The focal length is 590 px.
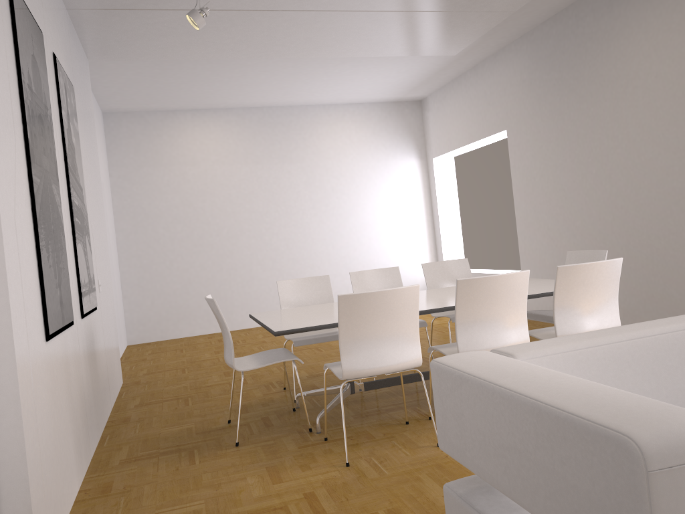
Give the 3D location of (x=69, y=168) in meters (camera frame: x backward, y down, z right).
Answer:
(-3.99, -0.51, -1.84)

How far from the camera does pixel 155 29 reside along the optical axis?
17.9 ft

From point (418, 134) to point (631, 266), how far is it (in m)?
5.06

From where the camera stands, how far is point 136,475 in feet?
11.1

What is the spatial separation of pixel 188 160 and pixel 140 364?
3.44 meters

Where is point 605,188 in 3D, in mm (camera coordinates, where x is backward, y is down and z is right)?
(-6206, -587, 2747)

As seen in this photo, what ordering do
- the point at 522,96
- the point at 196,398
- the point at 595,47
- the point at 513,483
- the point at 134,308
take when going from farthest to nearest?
the point at 134,308 → the point at 522,96 → the point at 595,47 → the point at 196,398 → the point at 513,483

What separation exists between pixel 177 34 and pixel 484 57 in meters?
4.34

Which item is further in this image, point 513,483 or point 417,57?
point 417,57

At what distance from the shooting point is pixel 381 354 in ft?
10.7

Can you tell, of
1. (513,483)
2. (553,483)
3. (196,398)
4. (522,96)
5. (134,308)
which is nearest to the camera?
(553,483)

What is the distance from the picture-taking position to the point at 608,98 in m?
6.03

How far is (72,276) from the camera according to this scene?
3786mm

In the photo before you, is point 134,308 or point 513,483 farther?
point 134,308

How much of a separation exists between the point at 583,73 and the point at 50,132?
529cm

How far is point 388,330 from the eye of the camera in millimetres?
3274

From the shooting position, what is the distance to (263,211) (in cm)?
950

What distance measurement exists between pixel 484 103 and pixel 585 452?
7.80 metres

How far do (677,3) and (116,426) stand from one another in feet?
19.0

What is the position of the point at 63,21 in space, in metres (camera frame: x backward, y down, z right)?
(-4.59, -1.72, -2.16)

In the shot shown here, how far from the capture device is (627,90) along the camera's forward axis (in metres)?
5.78

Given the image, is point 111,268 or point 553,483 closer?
point 553,483

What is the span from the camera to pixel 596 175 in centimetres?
631
